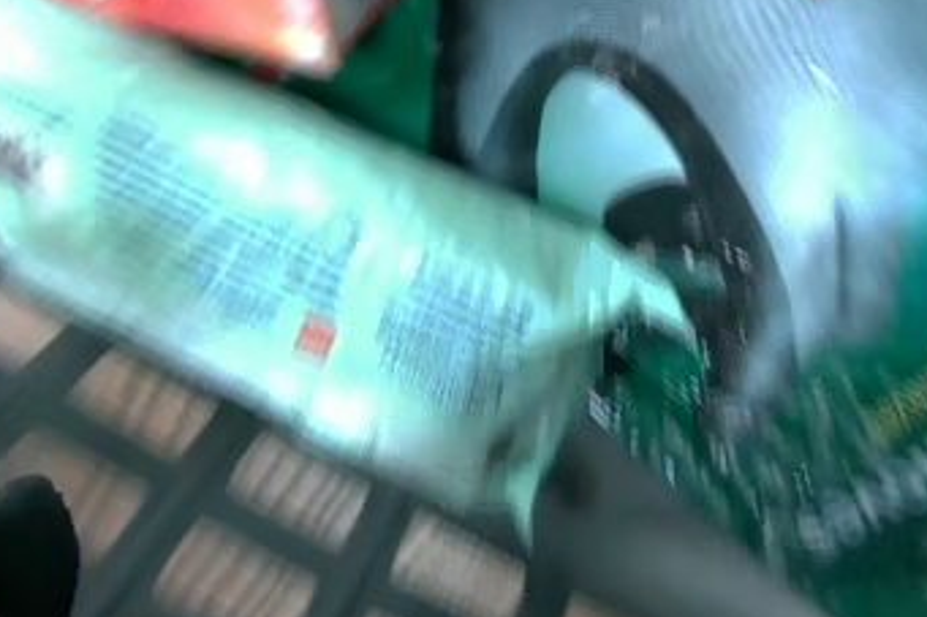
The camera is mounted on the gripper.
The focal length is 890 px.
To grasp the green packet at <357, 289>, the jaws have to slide left.
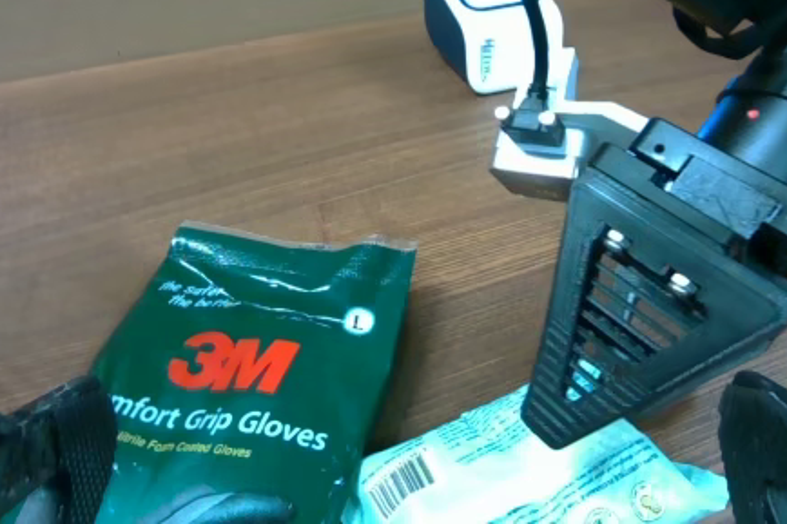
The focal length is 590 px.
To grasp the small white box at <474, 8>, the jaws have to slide right.
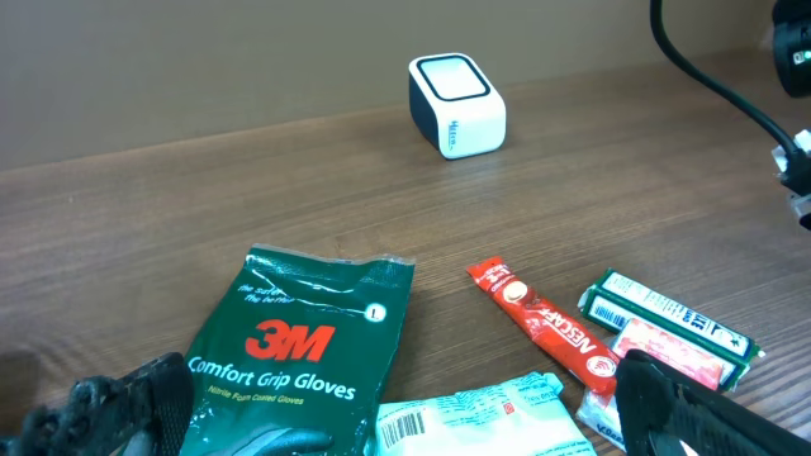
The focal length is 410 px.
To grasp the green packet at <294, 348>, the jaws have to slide left.
